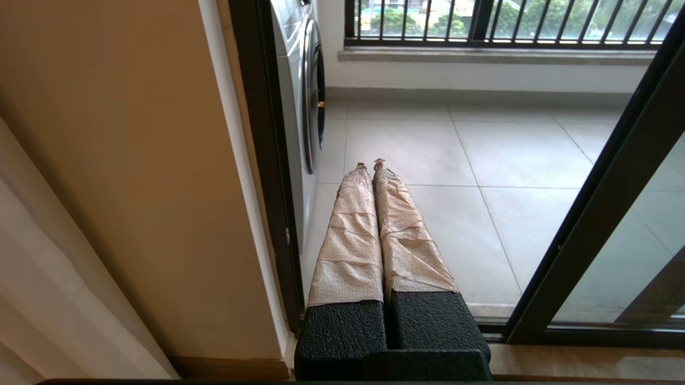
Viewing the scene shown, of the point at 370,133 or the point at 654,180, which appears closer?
the point at 654,180

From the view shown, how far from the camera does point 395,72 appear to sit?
2.13 meters

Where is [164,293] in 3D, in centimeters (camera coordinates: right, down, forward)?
(-37.5, 21.3, 74.2)

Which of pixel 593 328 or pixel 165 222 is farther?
pixel 593 328

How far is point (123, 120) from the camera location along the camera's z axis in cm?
48.8

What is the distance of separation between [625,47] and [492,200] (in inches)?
54.18

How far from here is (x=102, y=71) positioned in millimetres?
444

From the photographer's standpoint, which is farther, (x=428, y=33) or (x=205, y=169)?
(x=428, y=33)

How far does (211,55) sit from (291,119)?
493mm

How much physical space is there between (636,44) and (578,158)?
0.91 m

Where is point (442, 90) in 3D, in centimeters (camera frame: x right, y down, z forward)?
(61.0, -62.0, 216.5)

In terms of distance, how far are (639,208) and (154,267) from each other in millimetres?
976

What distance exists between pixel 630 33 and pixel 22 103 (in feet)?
8.81

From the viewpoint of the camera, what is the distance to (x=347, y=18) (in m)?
2.09

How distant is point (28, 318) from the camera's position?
20.04 inches

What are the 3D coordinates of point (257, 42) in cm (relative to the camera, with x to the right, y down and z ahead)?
(-11.8, -20.9, 49.5)

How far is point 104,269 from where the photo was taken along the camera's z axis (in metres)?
0.62

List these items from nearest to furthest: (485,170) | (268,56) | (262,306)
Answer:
(268,56)
(262,306)
(485,170)

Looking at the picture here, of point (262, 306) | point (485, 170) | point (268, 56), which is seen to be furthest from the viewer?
point (485, 170)

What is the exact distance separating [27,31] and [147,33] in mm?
144

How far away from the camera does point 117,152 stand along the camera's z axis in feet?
1.71

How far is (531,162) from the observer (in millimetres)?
1746

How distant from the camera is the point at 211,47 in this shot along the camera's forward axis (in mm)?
432
